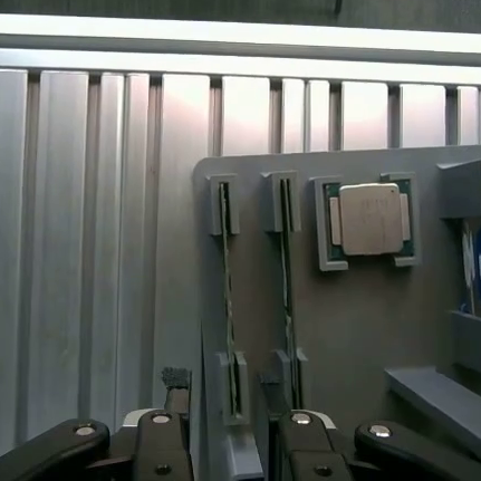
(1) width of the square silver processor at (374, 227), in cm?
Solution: The square silver processor at (374, 227): about 4.8 centimetres.
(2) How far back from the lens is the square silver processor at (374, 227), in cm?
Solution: The square silver processor at (374, 227) sits about 26.8 centimetres away.
